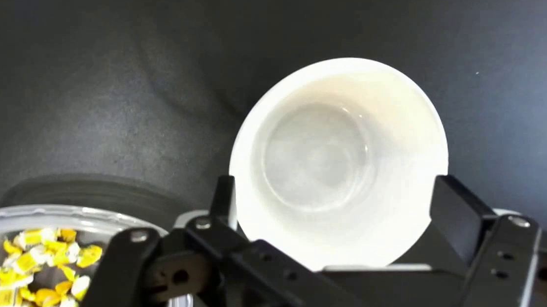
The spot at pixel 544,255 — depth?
11.2 cm

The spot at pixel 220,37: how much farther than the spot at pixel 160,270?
19.5 cm

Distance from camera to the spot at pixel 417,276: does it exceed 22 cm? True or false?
False

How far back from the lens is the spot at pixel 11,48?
27.4 cm

